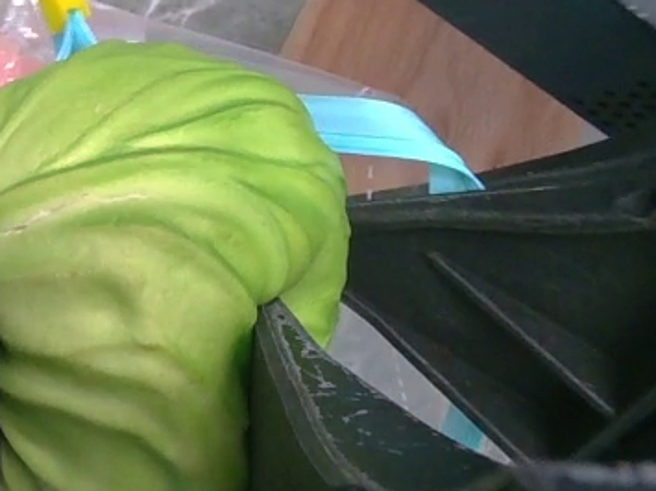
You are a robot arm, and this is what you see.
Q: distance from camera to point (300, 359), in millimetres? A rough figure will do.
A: 108
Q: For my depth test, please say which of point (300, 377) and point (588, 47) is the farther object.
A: point (588, 47)
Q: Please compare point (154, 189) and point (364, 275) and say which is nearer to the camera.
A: point (154, 189)
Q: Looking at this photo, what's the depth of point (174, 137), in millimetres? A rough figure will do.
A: 132
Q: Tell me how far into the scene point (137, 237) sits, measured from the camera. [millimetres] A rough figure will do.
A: 119
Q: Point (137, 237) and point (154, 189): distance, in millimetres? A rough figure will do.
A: 9
